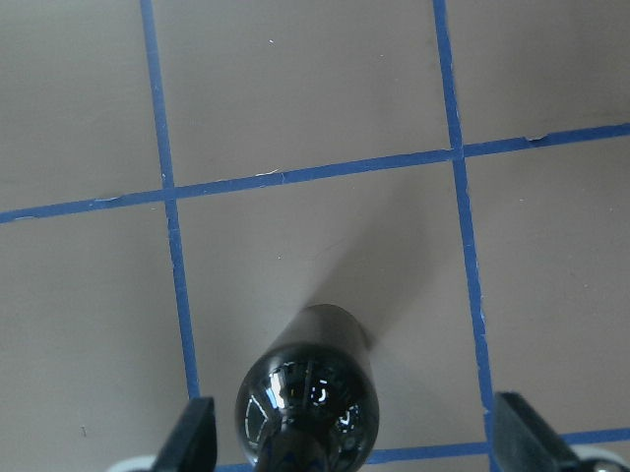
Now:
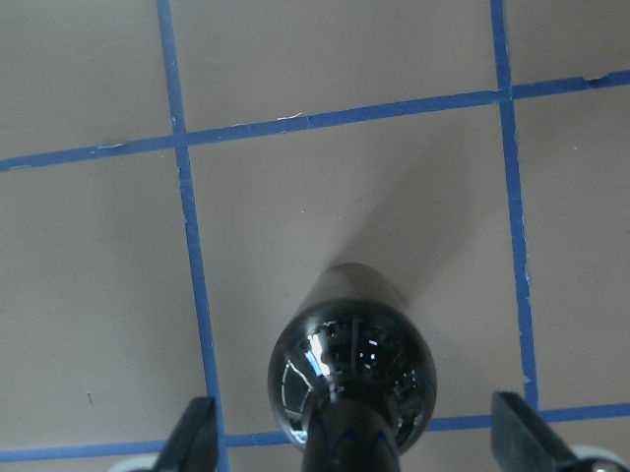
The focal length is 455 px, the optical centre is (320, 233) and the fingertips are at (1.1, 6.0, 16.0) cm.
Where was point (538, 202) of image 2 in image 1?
[490, 248]
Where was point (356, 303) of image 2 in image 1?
[312, 347]
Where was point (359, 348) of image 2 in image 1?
[311, 386]
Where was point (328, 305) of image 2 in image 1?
[288, 348]
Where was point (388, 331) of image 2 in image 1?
[337, 372]
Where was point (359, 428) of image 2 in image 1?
[298, 453]
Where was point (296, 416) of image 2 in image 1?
[256, 446]
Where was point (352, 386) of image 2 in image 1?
[301, 419]
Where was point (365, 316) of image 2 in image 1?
[319, 358]
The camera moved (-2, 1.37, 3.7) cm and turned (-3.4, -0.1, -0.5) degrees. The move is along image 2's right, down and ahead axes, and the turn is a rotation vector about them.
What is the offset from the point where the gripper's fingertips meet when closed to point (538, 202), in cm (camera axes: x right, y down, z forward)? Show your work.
Match in image 1: (490, 248)
Lens distortion: small
Corrected for the turn = (490, 248) rotated by (3.4, 0.1, 0.5) degrees = (491, 222)
Disparity in x = 491 - 538 = -47 px
Pixels from centre = 491 - 320 = 171 px
Depth = (focal length * move right - pixels from centre * move ahead) / disparity = (455 * (-2) - 171 * 3.7) / (-47) = (-910 - 632.7) / (-47) = -1542.7 / (-47) = 32.8 cm
Right of the camera = (x - centre x) * depth / focal length = (538 - 320) * 32.8 / 455 = 15.7 cm
Down from the camera = (y - centre y) * depth / focal length = (202 - 233) * 32.8 / 455 = -2.2 cm
Offset = (right, down, depth) - fingertips = (15.7, -2.2, 32.8) - (1.1, 6.0, 16.0) = (14.6, -8.2, 16.8) cm
Between the fingers? no
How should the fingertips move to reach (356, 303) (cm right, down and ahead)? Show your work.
Match in image 1: (312, 347)
Lens distortion: small
Corrected for the turn = (312, 347) rotated by (3.4, 0.1, 0.5) degrees = (312, 319)
Disparity in x = 312 - 356 = -44 px
Pixels from centre = 312 - 320 = -8 px
Depth = (focal length * move right - pixels from centre * move ahead) / disparity = (455 * (-2) - (-8) * 3.7) / (-44) = (-910 - (-29.6)) / (-44) = -880.4 / (-44) = 20.0 cm
Right of the camera = (x - centre x) * depth / focal length = (356 - 320) * 20.0 / 455 = 1.6 cm
Down from the camera = (y - centre y) * depth / focal length = (303 - 233) * 20.0 / 455 = 3.1 cm
Offset = (right, down, depth) - fingertips = (1.6, 3.1, 20.0) - (1.1, 6.0, 16.0) = (0.5, -2.9, 4.0) cm
Between the fingers? no
